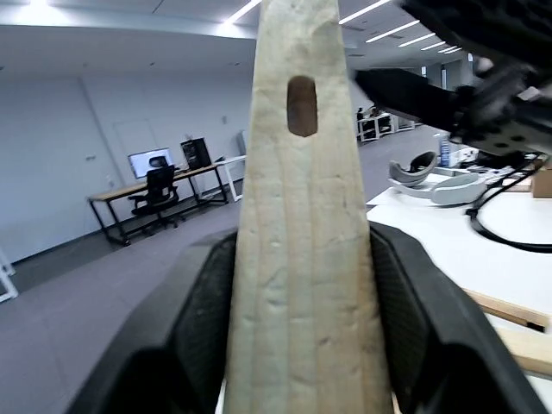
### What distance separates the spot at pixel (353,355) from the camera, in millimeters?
67 millimeters

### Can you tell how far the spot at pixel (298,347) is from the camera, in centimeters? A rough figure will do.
7 centimeters

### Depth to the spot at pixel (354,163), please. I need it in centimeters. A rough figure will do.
8 centimeters

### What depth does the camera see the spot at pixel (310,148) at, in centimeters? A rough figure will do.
9 centimeters

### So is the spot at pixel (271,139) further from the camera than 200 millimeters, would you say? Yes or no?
no

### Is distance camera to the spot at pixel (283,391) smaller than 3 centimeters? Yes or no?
no

